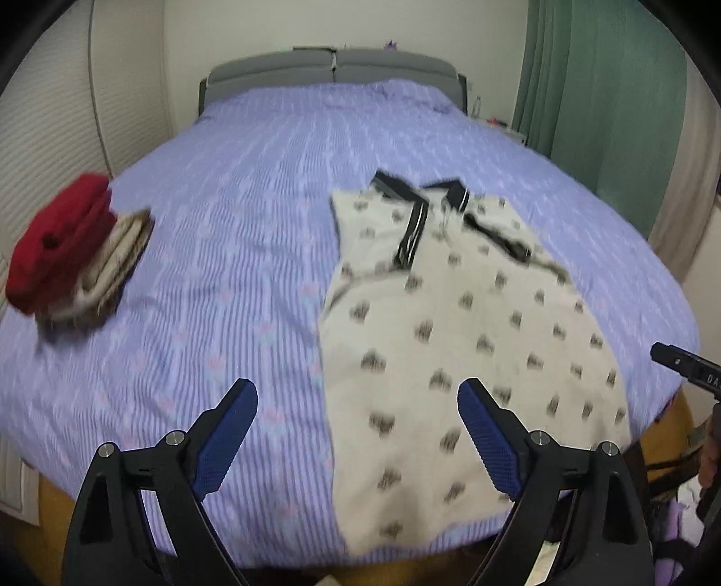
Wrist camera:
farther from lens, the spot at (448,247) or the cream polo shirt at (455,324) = spot at (448,247)
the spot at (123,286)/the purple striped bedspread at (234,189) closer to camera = spot at (123,286)
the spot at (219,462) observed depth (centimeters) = 6.8
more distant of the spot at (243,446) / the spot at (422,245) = spot at (422,245)
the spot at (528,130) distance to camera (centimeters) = 155.7
